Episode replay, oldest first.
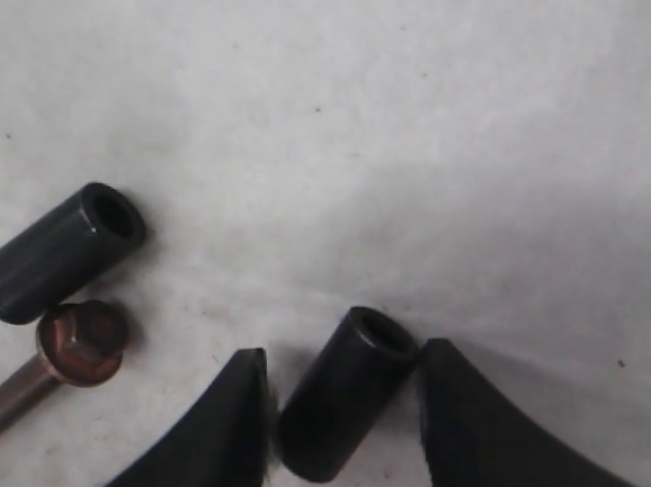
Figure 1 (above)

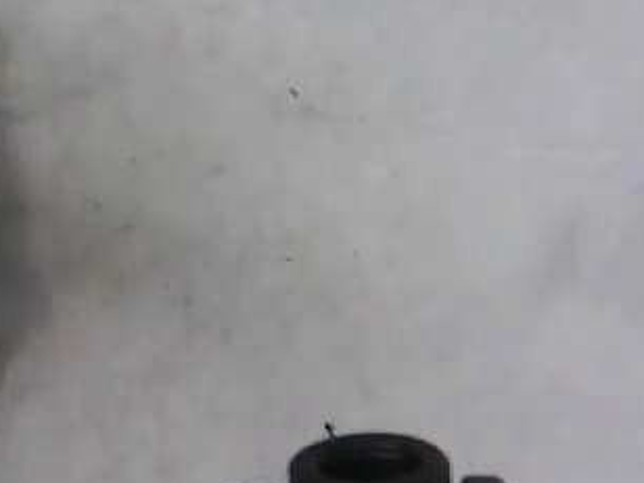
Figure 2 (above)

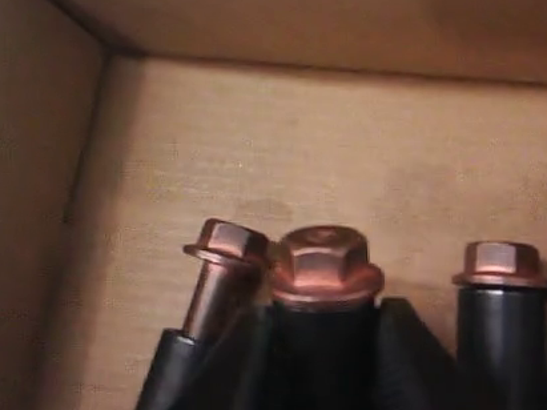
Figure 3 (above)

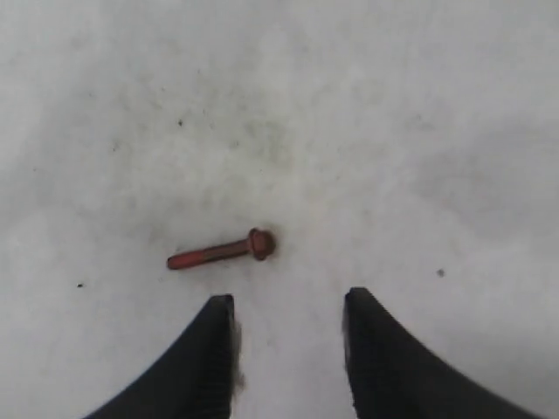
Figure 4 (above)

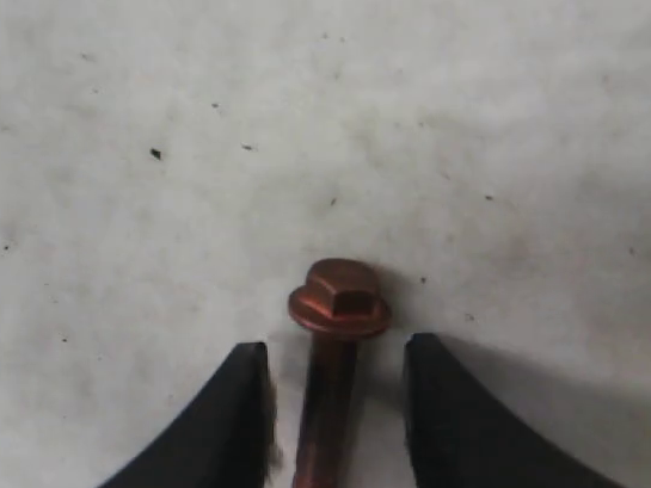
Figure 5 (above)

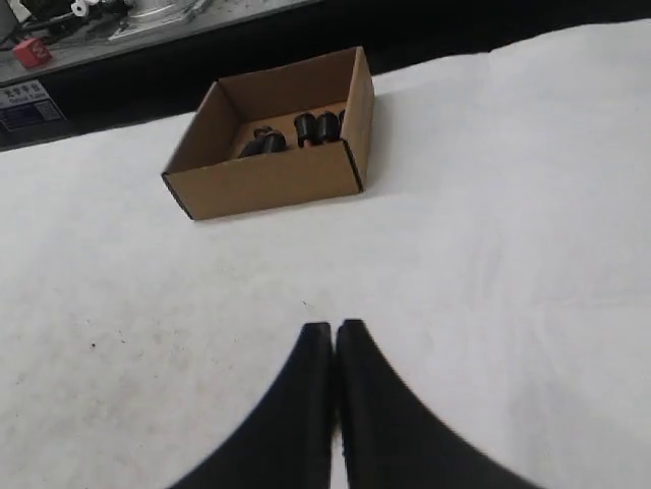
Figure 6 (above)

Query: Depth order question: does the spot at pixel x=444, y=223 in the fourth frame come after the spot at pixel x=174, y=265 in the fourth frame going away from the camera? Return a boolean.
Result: false
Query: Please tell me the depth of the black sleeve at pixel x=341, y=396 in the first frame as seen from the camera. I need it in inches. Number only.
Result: 4.3
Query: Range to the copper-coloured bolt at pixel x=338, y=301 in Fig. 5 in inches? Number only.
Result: 4.1
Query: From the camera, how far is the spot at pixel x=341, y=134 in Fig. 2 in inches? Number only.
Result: 10.3
